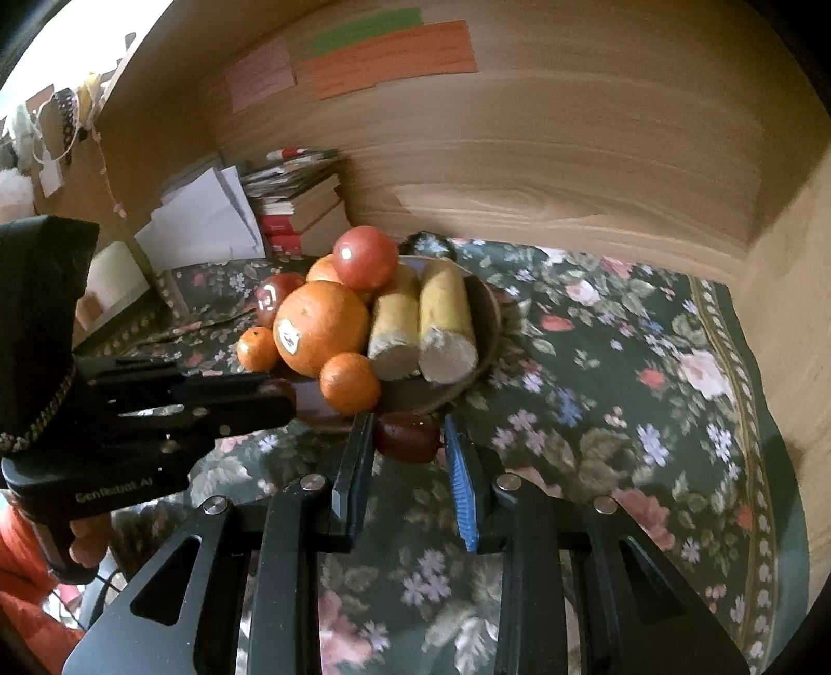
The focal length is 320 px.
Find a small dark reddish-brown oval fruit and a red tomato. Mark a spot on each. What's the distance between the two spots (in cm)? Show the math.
Small dark reddish-brown oval fruit: pixel (405, 436), depth ≈ 11.4 cm
Red tomato: pixel (364, 254), depth ≈ 20.4 cm
Offset across the image ≈ 9.7 cm
Depth offset = 20.4 - 11.4 = 9.0 cm
Straight-line distance = sqrt(offset across the image^2 + depth offset^2) = sqrt(9.7^2 + 9.0^2) = 13.2 cm
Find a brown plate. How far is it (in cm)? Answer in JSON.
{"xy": [414, 394], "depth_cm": 19.1}
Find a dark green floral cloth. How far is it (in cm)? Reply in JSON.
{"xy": [621, 385], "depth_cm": 17.9}
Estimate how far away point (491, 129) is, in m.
0.265
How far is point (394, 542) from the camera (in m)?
0.136
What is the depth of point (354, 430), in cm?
10.5
